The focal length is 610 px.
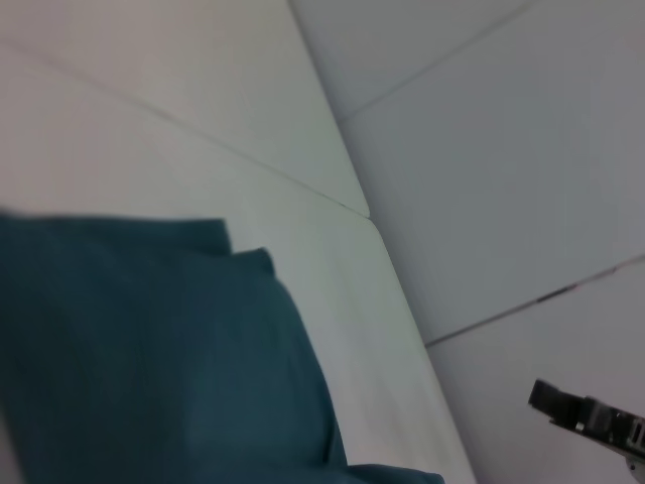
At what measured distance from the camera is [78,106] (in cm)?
41.5

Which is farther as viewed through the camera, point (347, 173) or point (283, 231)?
point (347, 173)

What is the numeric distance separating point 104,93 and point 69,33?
0.05 meters

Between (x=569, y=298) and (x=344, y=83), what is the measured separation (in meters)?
0.48

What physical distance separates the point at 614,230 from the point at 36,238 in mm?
712

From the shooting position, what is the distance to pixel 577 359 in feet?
2.62

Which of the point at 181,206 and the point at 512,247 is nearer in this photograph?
the point at 181,206

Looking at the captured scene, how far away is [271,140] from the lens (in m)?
0.70

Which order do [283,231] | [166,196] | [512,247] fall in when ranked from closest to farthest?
[166,196], [283,231], [512,247]

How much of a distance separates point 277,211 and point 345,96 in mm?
430

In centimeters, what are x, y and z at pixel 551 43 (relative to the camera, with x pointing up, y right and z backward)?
(27.9, 32.4, -85.4)

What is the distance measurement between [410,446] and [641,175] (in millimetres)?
453

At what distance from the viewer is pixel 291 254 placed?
603 millimetres

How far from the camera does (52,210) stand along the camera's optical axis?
1.147 feet

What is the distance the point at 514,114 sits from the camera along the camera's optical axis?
2.844 feet

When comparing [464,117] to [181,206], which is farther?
[464,117]

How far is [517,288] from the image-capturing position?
840mm

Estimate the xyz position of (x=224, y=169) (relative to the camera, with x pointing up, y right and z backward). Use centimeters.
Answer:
(7.0, -8.4, -55.9)

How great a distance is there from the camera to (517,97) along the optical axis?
86.8cm

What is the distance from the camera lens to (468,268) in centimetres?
87.2

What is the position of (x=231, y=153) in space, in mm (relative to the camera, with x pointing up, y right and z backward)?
(89, -81, -588)

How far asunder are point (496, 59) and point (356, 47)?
225 mm

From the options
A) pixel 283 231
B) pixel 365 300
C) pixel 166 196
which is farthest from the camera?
pixel 365 300
